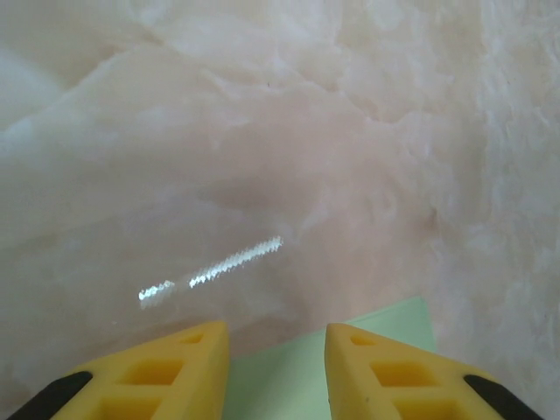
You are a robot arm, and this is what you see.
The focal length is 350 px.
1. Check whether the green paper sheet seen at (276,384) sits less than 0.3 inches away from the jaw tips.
no
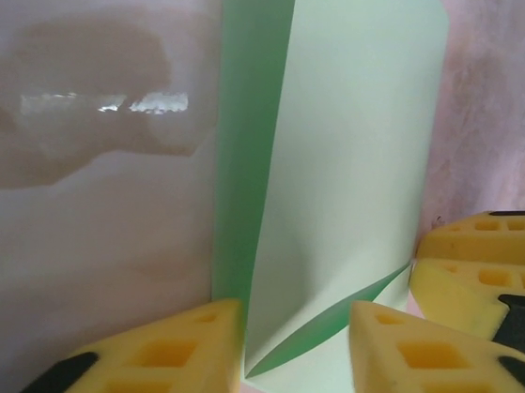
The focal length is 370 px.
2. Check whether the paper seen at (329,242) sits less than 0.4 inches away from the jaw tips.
no
